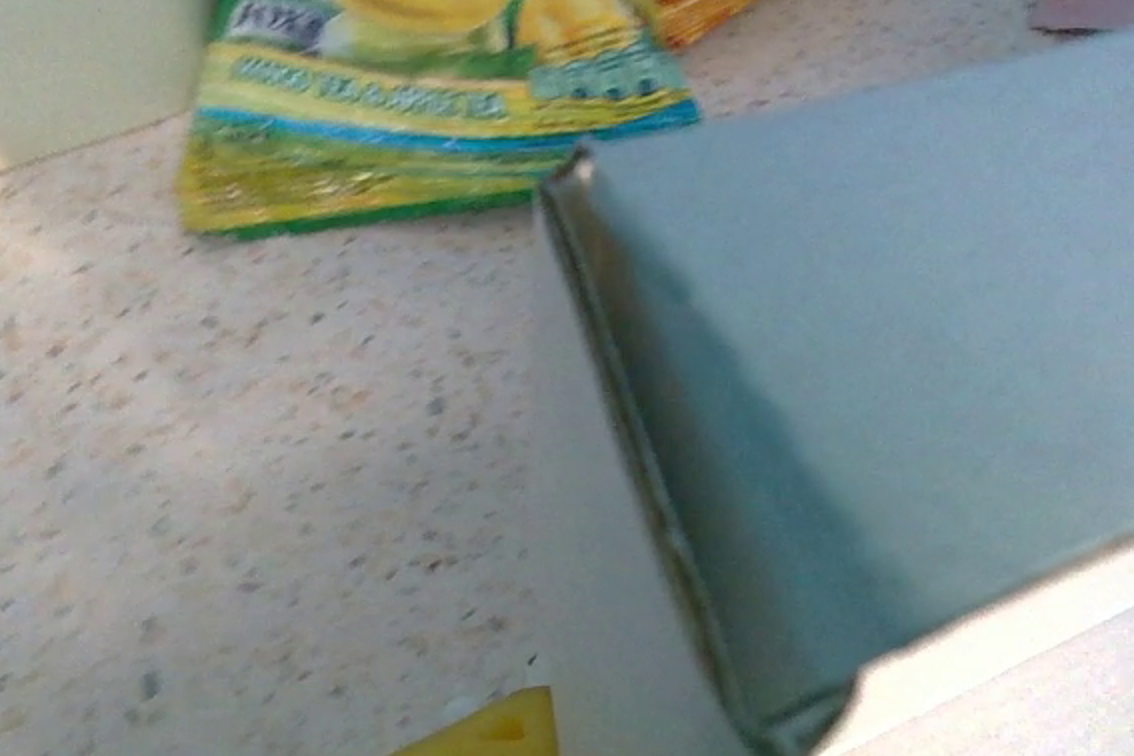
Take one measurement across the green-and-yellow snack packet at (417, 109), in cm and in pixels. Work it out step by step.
True span ~ 12.5 cm
Opposite edges: (197, 109), (699, 109)
Span in the image = 699 - 197 = 502 px
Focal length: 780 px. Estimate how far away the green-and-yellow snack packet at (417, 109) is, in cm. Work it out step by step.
Depth = focal length * true span / span in the image = 780 * 12.5 / 502 = 19.4 cm
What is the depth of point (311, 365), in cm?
18.9
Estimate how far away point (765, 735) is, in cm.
4.1
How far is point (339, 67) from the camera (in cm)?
19.1
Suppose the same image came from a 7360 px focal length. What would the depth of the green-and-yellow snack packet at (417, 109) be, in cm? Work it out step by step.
Depth = focal length * true span / span in the image = 7360 * 12.5 / 502 = 183.3 cm
